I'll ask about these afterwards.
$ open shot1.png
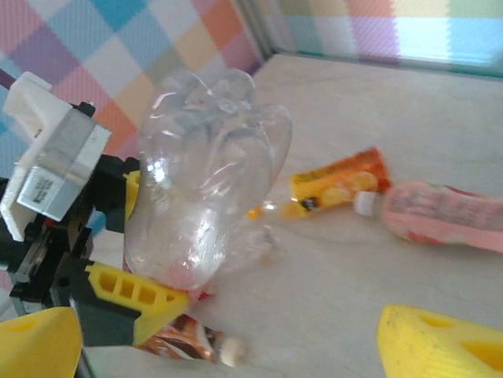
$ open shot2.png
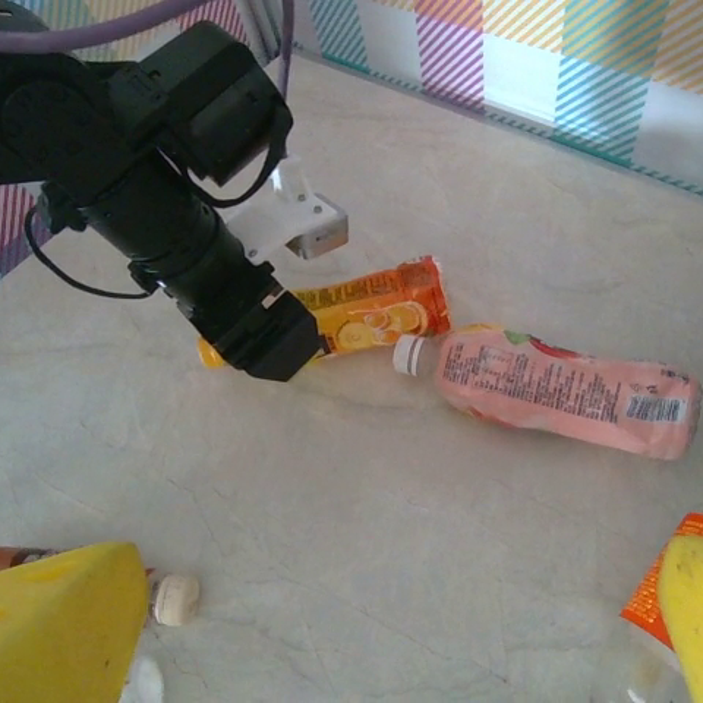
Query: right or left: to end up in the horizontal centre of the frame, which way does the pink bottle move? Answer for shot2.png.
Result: left
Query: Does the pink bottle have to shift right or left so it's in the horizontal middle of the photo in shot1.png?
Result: left
